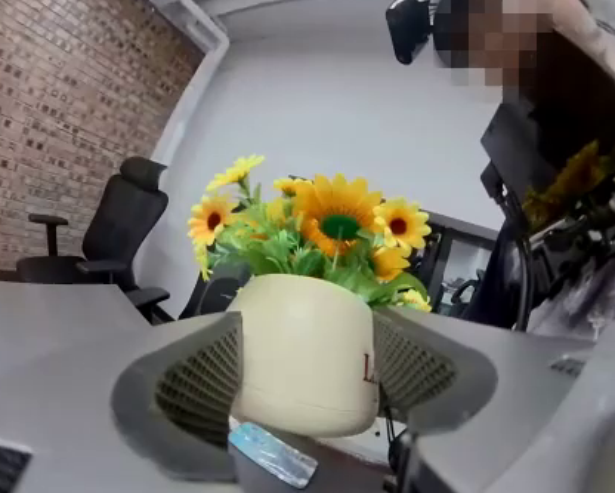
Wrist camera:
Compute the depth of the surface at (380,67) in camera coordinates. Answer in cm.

108 centimeters.

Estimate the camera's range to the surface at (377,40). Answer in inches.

42 inches.

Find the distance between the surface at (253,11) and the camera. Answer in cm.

114 centimeters.

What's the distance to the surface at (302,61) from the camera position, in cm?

127 centimeters.

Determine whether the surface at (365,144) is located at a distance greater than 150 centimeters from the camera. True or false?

False.

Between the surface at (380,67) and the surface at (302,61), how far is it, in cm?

59 centimeters.

